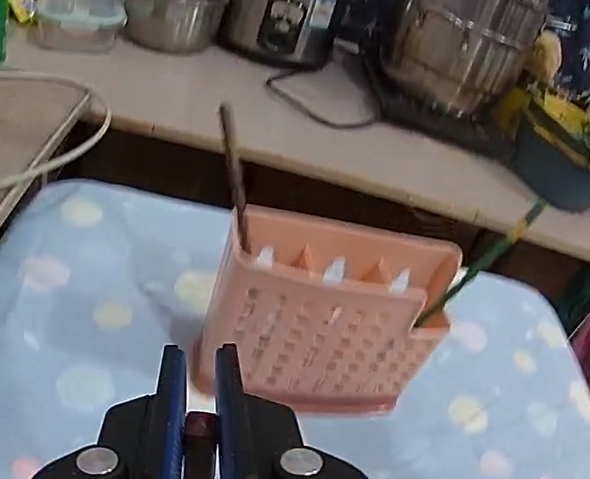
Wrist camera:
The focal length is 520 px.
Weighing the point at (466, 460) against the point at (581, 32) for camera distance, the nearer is the point at (466, 460).
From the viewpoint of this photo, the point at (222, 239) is 563 mm away.
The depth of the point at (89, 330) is 412 mm.
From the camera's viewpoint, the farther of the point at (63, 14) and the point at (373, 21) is the point at (373, 21).
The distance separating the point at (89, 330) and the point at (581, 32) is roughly 1210 mm.
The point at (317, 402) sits 420 mm from the camera.
